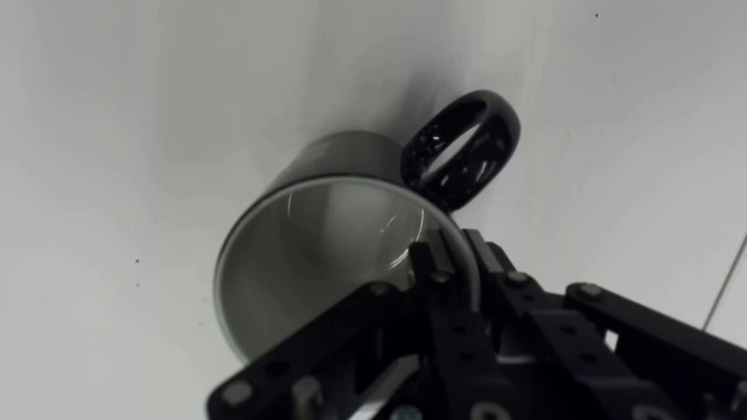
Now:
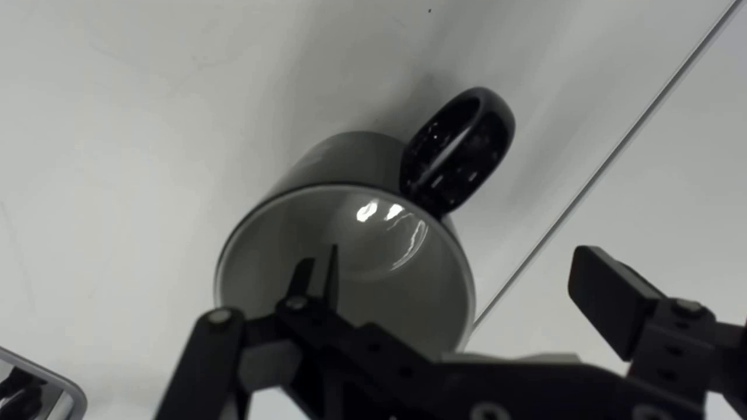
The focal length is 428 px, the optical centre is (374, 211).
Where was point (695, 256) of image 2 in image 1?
out of view
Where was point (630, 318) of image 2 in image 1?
on the gripper
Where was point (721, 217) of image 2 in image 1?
out of view
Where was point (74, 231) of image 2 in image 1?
hidden
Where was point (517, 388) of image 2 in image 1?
on the gripper
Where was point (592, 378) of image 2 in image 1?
on the gripper
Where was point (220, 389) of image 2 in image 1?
on the gripper
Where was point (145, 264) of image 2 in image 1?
hidden
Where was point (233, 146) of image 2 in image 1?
hidden
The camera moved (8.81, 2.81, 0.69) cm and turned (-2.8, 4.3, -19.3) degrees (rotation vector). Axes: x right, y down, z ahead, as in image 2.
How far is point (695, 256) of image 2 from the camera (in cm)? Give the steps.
Same point in image 1: out of view, so can't triangulate
Depth by eye ~ 22.8 cm
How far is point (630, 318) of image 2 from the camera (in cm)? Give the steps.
Same point in image 1: it moves with the camera, so can't triangulate
Depth by eye ~ 12.8 cm
